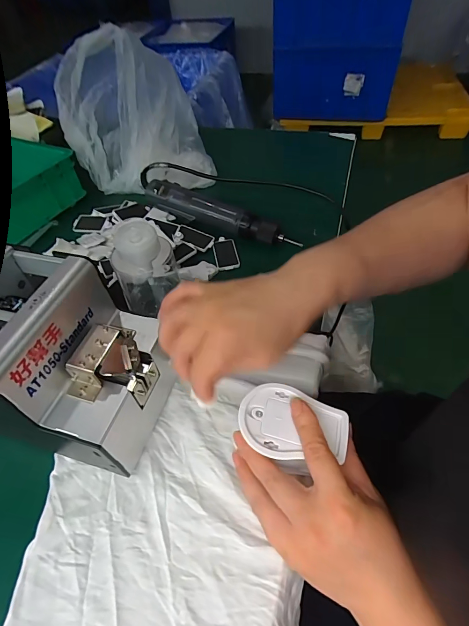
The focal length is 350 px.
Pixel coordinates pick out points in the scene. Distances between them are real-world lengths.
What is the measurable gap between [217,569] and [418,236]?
31.3 cm

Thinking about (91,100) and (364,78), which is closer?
(91,100)

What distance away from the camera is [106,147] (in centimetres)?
56.9

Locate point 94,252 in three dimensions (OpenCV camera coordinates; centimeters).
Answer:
(-19.7, -8.5, 48.6)

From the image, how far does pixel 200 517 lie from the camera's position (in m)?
0.29

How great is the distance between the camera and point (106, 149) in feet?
1.89

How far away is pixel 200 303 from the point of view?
281mm

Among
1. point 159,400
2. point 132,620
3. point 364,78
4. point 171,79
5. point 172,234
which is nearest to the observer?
point 132,620

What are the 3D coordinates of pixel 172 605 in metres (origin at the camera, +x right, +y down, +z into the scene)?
(-0.045, 0.214, 0.253)

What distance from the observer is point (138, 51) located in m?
0.49

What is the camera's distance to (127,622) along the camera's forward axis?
0.25 m

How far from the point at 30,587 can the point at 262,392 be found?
0.23m

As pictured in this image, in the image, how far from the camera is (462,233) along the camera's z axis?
0.29 m

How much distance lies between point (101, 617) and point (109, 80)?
686 millimetres

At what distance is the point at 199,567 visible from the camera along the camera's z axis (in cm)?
26.6

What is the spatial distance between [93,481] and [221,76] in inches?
42.89

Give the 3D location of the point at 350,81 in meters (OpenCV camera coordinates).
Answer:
(0.612, -1.217, 1.817)

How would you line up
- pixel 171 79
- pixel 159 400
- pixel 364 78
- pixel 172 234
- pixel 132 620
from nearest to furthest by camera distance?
pixel 132 620
pixel 159 400
pixel 172 234
pixel 171 79
pixel 364 78

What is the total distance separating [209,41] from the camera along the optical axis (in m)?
2.12

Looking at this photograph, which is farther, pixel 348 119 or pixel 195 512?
pixel 348 119

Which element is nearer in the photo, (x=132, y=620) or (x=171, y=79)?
(x=132, y=620)

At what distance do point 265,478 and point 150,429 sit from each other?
0.13 metres

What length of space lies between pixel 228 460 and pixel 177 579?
9.5 cm
